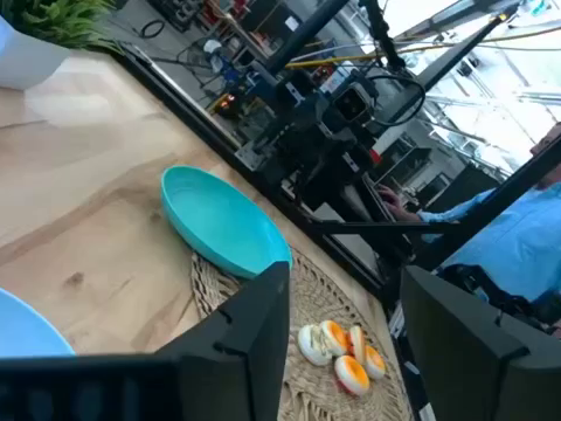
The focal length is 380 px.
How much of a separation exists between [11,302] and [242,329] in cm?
20.7

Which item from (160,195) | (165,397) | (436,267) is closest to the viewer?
(165,397)

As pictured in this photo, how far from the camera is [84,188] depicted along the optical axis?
1.090 ft

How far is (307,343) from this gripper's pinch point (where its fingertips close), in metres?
0.30

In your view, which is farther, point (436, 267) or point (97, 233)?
point (436, 267)

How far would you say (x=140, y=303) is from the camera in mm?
287

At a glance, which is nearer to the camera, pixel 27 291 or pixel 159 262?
pixel 27 291

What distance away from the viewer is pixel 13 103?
0.34 m

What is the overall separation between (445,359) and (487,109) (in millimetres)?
4239

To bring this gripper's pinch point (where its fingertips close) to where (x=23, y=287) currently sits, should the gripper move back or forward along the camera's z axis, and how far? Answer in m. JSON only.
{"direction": "forward", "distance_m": 0.131}

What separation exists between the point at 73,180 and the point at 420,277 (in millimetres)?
317

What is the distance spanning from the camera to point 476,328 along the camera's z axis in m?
0.07

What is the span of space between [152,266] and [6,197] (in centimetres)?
10.9

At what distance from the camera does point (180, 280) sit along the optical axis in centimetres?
33.2

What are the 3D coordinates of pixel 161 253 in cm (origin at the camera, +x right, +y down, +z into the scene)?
(-10.2, 3.7, 34.0)

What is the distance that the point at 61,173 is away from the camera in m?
0.33

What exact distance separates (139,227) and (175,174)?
0.10m

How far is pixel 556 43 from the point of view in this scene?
3192 mm

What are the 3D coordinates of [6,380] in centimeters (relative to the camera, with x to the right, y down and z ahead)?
(-2.5, 1.6, 3.7)

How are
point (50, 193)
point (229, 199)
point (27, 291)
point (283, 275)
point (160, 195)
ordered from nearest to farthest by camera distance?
1. point (283, 275)
2. point (27, 291)
3. point (50, 193)
4. point (160, 195)
5. point (229, 199)

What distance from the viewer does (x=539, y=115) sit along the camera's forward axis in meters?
3.35

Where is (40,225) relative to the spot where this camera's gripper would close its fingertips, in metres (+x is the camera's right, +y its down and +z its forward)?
(-0.185, -0.010, 0.168)

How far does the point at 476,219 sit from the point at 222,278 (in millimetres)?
554

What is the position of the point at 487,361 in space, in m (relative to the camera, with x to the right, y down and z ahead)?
(0.035, 0.025, 0.060)

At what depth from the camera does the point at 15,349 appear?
21.2 centimetres

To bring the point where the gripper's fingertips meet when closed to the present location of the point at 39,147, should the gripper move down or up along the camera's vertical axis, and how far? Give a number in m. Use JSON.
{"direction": "up", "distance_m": 0.071}

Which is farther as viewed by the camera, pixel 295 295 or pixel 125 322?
pixel 295 295
